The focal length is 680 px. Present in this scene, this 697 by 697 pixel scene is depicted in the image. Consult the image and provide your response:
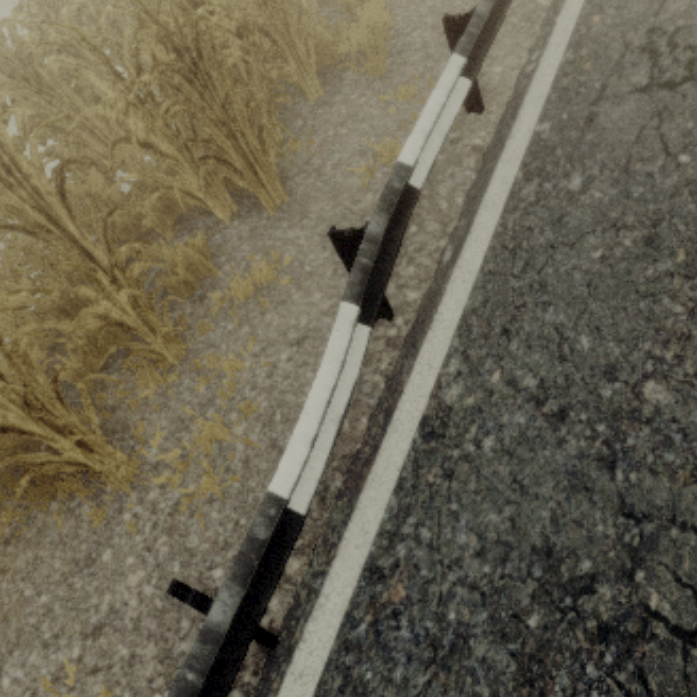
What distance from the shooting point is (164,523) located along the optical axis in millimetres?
4314

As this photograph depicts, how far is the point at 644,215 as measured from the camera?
404 cm

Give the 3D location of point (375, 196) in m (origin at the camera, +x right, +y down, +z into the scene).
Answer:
(0.21, -1.20, 5.17)

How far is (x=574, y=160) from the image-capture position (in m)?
4.47

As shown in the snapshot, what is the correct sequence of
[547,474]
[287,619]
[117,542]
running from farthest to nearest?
[117,542] → [287,619] → [547,474]

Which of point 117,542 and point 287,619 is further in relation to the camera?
point 117,542

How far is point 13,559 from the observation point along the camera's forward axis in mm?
4539

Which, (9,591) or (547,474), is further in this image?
(9,591)

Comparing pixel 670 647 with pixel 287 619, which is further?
pixel 287 619

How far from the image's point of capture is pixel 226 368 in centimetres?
463

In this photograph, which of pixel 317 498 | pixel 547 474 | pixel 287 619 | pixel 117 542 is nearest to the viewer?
pixel 547 474

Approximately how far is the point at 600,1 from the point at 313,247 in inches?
125

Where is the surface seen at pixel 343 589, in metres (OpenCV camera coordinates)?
(-0.03, 1.13, 3.61)

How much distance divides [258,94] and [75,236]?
183cm

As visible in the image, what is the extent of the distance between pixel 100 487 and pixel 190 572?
94cm

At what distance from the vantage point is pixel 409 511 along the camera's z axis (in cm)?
368

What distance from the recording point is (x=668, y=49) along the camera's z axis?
15.3 ft

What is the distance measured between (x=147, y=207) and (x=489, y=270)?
267 cm

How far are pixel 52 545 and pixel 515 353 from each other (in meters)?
3.08

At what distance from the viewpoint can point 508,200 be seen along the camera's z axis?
4500 millimetres

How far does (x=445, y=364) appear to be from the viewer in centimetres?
404

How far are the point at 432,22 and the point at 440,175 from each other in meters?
2.16

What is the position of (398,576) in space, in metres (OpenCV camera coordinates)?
(0.24, 1.05, 3.54)
